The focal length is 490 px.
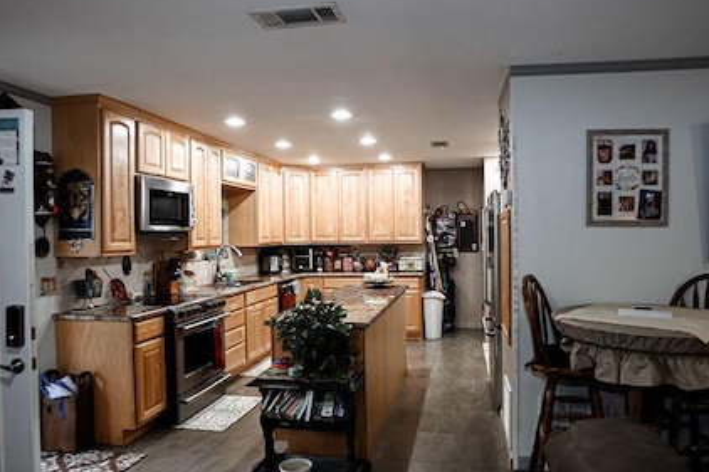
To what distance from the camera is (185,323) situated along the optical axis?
3.99m

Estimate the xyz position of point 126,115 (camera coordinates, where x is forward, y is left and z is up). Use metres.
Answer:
(3.88, 1.71, 0.92)

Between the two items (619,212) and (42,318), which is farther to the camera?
(42,318)

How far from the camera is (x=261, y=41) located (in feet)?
8.47

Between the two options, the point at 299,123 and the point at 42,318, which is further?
the point at 299,123

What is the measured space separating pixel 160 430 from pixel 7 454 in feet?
4.81

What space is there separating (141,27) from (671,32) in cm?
260

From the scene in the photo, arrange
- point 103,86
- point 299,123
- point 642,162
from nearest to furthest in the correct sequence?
point 642,162 → point 103,86 → point 299,123

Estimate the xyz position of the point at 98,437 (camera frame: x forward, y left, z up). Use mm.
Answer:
(3600, 1790, -1422)

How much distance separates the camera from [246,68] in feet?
9.81

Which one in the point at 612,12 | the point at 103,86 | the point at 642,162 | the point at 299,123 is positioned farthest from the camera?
the point at 299,123

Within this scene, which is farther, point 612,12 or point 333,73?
point 333,73

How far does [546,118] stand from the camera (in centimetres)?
288

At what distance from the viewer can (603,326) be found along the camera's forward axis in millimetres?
2160

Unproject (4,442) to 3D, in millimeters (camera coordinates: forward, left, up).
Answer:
(2436, 1637, -973)

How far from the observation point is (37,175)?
3498 millimetres

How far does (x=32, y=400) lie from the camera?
2.43 meters

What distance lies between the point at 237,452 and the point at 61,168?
2377 millimetres

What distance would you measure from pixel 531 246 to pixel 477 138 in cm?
234

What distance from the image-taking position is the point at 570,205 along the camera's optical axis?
2872 mm

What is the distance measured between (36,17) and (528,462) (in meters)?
3.49

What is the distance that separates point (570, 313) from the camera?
8.07 ft

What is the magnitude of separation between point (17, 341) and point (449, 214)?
5.61 metres
